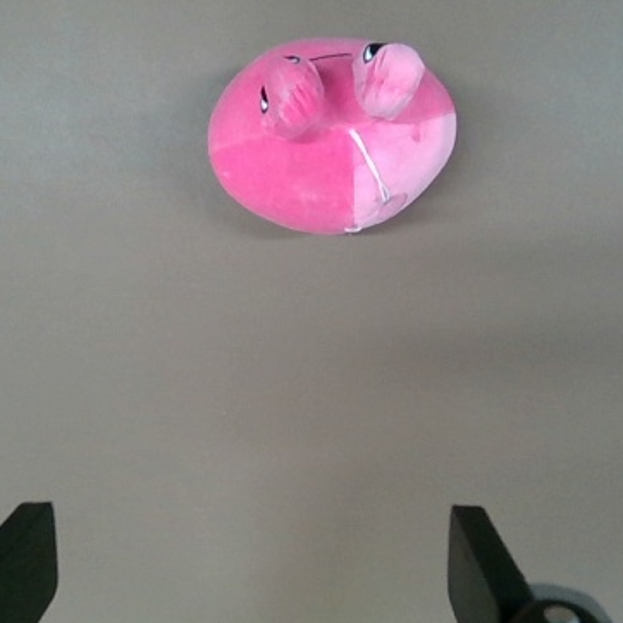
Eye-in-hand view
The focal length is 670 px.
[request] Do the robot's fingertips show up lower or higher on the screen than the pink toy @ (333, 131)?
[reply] The robot's fingertips are lower in the camera image.
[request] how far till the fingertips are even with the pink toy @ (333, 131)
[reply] 30.4 cm from the fingertips.
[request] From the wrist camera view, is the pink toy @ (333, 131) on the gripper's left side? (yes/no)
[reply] No
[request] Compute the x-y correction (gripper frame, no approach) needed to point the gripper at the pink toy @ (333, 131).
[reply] Go 3.6 cm to the right and 14.6 cm up.
